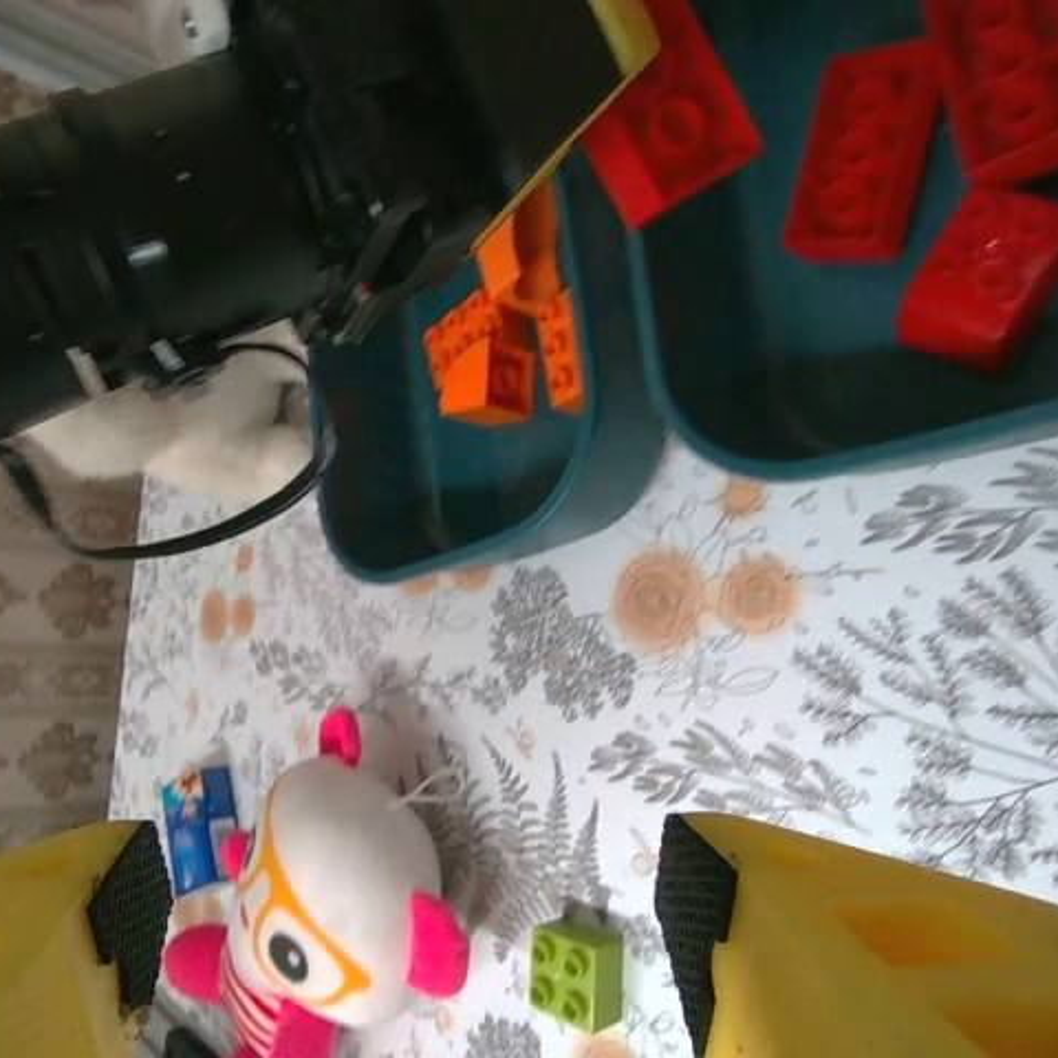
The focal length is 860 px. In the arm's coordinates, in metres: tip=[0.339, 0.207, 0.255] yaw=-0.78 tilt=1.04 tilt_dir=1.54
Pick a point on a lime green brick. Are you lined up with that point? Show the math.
Lime green brick: pixel (576, 959)
Spot straight below the gripper: (1041, 772)
Error right in the image ≈ -0.158 m
Error up in the image ≈ -0.071 m
Image right, in the arm's axes = (cos(yaw), sin(yaw)) = (cos(-0.78), sin(-0.78)) = (0.711, -0.703)
Image up, in the arm's axes = (-sin(yaw), cos(yaw)) = (0.703, 0.711)
Move = error right × image right + error up × image up = -0.158 × (0.711, -0.703) + (-0.071) × (0.703, 0.711) = (-0.162, 0.061) m
Target = tip + move = (0.339, 0.207) + (-0.162, 0.061) = (0.177, 0.268) m
Length of the move = √((-0.162)² + 0.061²) = 0.173 m
Lined up (within 0.02 m)? 0.173 ≥ 0.02, so no
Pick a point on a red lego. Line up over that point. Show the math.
Red lego: pixel (878, 98)
Spot straight below the gripper: (1041, 772)
Error right in the image ≈ -0.002 m
Error up in the image ≈ 0.212 m
Image right, in the arm's axes = (cos(yaw), sin(yaw)) = (cos(-0.78), sin(-0.78)) = (0.711, -0.703)
Image up, in the arm's axes = (-sin(yaw), cos(yaw)) = (0.703, 0.711)
Move = error right × image right + error up × image up = -0.002 × (0.711, -0.703) + 0.212 × (0.703, 0.711) = (0.148, 0.152) m
Target = tip + move = (0.339, 0.207) + (0.148, 0.152) = (0.487, 0.359) m
Length of the move = √(0.148² + 0.152²) = 0.212 m
Already lined up (within 0.02 m)? 0.212 ≥ 0.02, so no
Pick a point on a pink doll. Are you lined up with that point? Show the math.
Pink doll: pixel (340, 931)
Spot straight below the gripper: (1041, 772)
Error right in the image ≈ -0.241 m
Error up in the image ≈ -0.064 m
Image right, in the arm's axes = (cos(yaw), sin(yaw)) = (cos(-0.78), sin(-0.78)) = (0.711, -0.703)
Image up, in the arm's axes = (-sin(yaw), cos(yaw)) = (0.703, 0.711)
Move = error right × image right + error up × image up = -0.241 × (0.711, -0.703) + (-0.064) × (0.703, 0.711) = (-0.216, 0.124) m
Target = tip + move = (0.339, 0.207) + (-0.216, 0.124) = (0.123, 0.331) m
Length of the move = √((-0.216)² + 0.124²) = 0.249 m
Lined up (within 0.02 m)? 0.249 ≥ 0.02, so no
